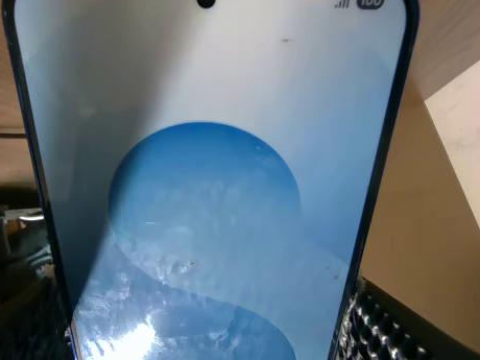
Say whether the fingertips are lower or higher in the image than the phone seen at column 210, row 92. lower
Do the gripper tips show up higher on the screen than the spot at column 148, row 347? yes
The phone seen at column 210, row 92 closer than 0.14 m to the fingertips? yes
